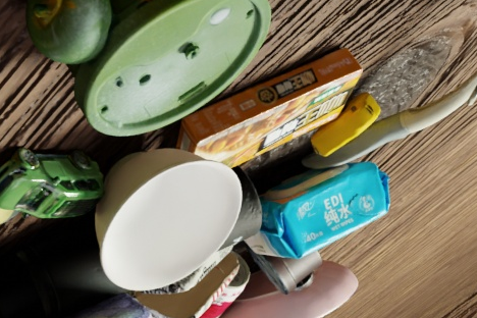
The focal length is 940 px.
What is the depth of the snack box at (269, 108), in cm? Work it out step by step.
Edge pixels: (177, 147), (361, 66)
True size ~ 15.8 cm
Size in pixels = sqrt((361 - 177)**2 + (147 - 66)**2) = 201 px
Depth = focal length * true size / size in pixels = 940 * 15.8 / 201 = 73.9 cm
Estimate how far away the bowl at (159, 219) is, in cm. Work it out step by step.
Edge pixels: (94, 214), (239, 214)
True size ~ 10.7 cm
Size in pixels = 239 - 94 = 145 px
Depth = focal length * true size / size in pixels = 940 * 10.7 / 145 = 69.4 cm
